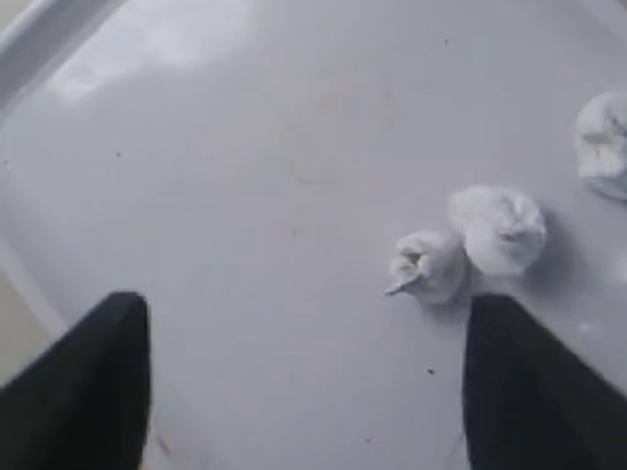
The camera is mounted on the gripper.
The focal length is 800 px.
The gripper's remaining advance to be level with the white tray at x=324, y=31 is 0.14 m.
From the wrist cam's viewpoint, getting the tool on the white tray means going up.
